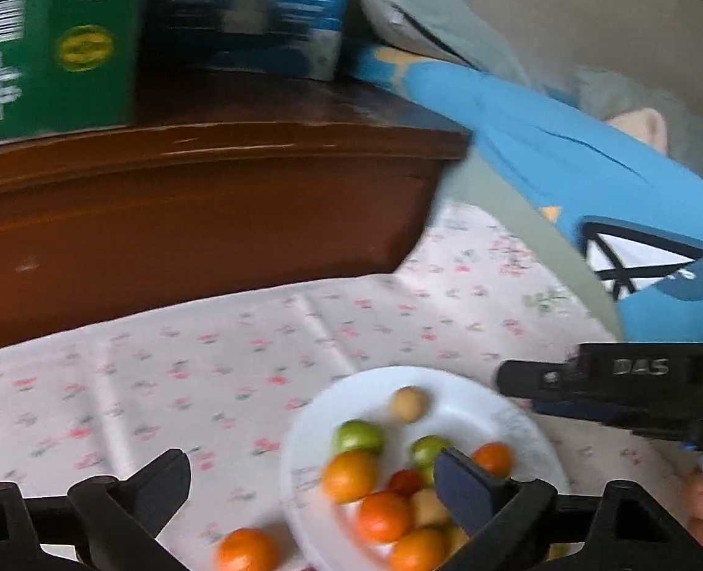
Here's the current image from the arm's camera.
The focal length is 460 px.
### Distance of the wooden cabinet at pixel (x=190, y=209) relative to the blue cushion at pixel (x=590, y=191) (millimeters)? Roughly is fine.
314 millimetres

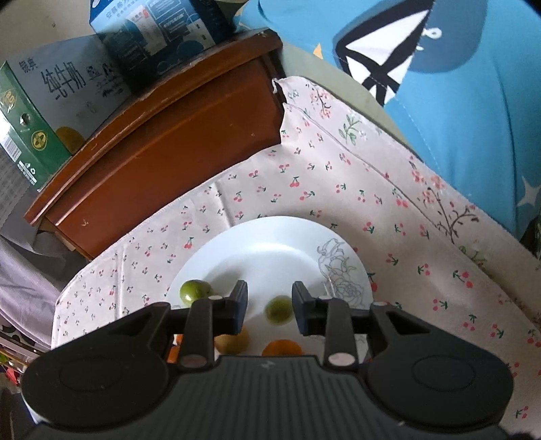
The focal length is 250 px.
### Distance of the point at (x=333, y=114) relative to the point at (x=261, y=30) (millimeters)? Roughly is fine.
156 millimetres

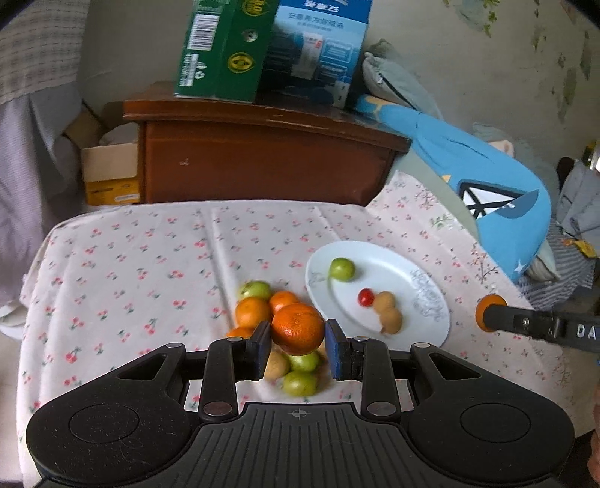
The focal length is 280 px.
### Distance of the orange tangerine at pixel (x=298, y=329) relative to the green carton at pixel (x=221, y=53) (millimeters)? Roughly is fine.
352 millimetres

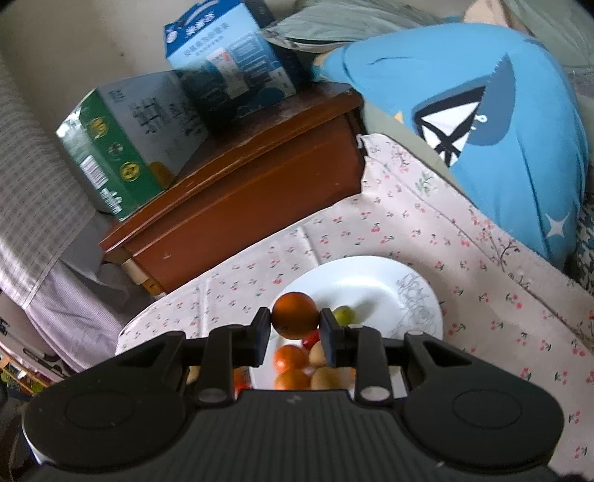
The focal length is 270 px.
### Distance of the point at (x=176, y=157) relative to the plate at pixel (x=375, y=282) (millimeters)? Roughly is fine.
377 millimetres

